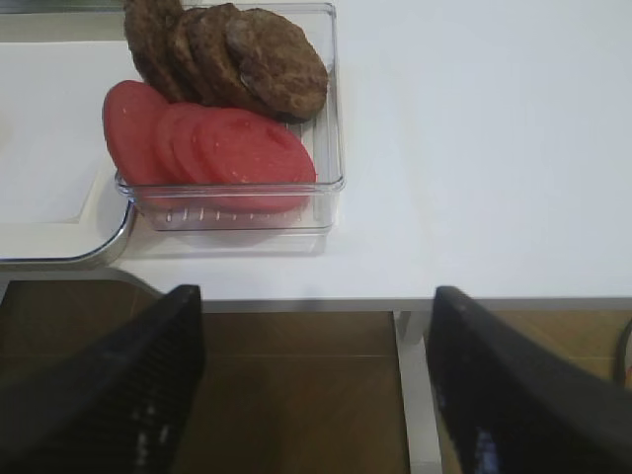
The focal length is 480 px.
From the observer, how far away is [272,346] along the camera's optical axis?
1097mm

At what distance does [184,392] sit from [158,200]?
198 mm

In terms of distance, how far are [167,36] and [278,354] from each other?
863mm

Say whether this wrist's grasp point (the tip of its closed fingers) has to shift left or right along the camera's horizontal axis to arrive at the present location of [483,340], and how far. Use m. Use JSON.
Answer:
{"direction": "right", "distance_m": 0.031}

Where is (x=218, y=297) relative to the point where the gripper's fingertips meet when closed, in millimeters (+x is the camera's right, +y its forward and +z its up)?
(-60, 168, -20)

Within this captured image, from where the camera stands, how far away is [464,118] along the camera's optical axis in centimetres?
38.1

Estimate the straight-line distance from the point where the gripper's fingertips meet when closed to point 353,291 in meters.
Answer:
0.17

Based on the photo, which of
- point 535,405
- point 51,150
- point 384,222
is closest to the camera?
point 535,405

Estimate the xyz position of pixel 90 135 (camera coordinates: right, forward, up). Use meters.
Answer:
(-0.174, 0.369, 0.066)

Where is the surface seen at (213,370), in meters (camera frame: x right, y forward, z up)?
(-0.232, 1.067, -0.328)

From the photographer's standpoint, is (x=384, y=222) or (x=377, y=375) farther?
(x=377, y=375)

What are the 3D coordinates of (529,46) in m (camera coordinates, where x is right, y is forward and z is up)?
(0.188, 0.434, 0.157)

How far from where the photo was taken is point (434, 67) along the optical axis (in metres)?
0.42

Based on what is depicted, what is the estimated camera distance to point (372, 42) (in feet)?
1.44

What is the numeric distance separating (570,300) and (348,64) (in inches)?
10.14

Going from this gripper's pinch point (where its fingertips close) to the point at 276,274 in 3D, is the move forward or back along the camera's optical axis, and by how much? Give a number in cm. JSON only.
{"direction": "forward", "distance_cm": 17.8}

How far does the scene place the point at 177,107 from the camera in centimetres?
32.2

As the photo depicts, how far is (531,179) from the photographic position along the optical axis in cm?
34.5

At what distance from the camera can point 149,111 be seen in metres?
0.31

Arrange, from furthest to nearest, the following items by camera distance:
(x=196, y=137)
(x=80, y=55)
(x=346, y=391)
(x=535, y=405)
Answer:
(x=346, y=391) → (x=80, y=55) → (x=196, y=137) → (x=535, y=405)

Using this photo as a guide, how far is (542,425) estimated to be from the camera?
2.58 inches

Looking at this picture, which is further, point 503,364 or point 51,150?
point 51,150

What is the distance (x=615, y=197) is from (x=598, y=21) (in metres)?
0.22

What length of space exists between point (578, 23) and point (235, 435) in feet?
3.01

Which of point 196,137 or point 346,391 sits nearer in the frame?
point 196,137

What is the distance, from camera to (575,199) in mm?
334

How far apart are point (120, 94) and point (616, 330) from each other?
1.15 meters
